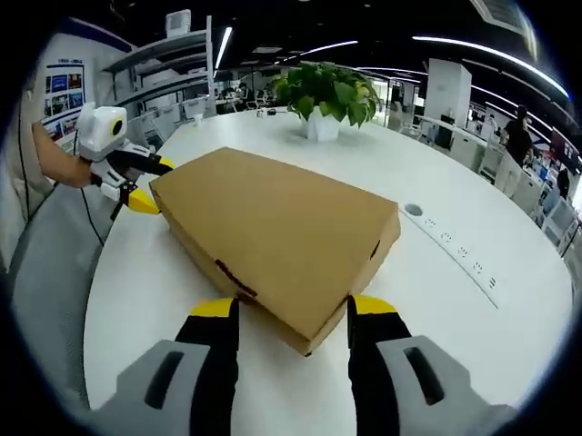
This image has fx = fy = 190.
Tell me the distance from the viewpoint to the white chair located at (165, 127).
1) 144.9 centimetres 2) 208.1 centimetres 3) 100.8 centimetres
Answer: 3)
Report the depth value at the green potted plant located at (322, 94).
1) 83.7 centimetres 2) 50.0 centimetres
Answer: 2)
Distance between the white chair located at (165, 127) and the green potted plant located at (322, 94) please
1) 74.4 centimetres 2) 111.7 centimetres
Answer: 2)
